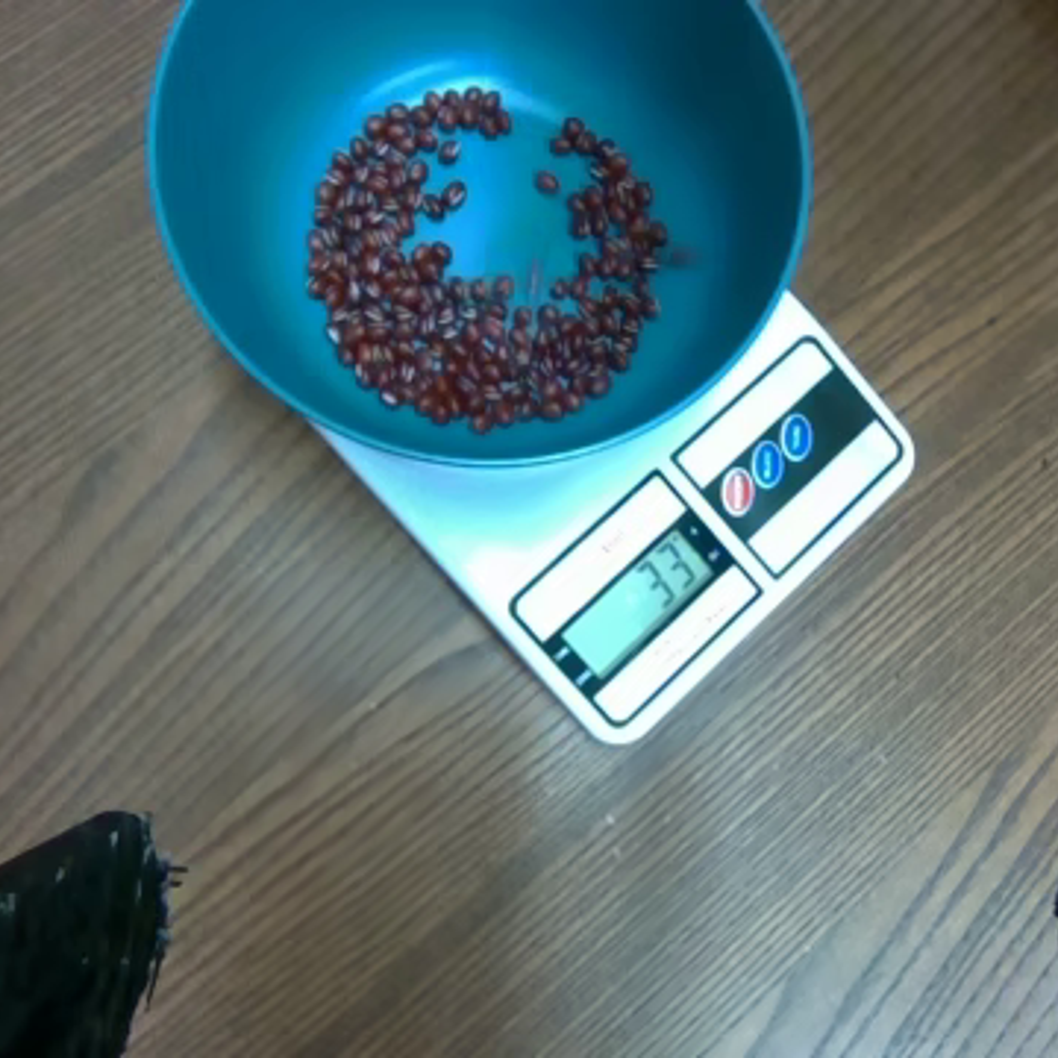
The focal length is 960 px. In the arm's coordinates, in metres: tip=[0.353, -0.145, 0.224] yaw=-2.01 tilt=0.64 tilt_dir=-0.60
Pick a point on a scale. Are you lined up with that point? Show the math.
Scale: pixel (712, 545)
Going straight down, the gripper lands at: (540, 749)
Offset right in the image ≈ 0.055 m
Offset up in the image ≈ 0.068 m
Image right, in the arm's axes = (cos(yaw), sin(yaw)) = (cos(-2.01), sin(-2.01)) = (-0.425, -0.905)
Image up, in the arm's axes = (-sin(yaw), cos(yaw)) = (0.905, -0.425)
Move = offset right × image right + offset up × image up = 0.055 × (-0.425, -0.905) + 0.068 × (0.905, -0.425) = (0.038, -0.079) m
Goal = tip + move = (0.353, -0.145) + (0.038, -0.079) = (0.391, -0.224) m
Distance to move = √(0.038² + (-0.079)²) = 0.088 m
Lined up (within 0.02 m)? 0.088 ≥ 0.02, so no
